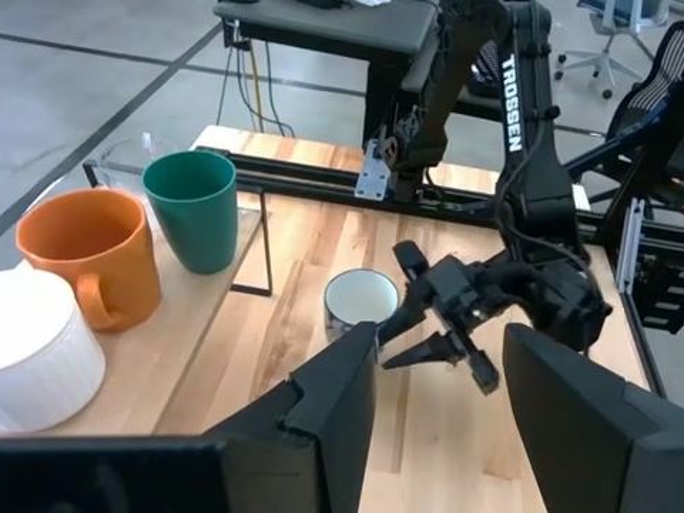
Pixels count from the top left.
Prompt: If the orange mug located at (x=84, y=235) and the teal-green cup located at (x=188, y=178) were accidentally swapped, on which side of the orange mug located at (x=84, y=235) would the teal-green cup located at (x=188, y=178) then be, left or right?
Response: left

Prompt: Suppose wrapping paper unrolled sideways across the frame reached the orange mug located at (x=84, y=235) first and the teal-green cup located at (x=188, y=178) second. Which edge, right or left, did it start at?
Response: left

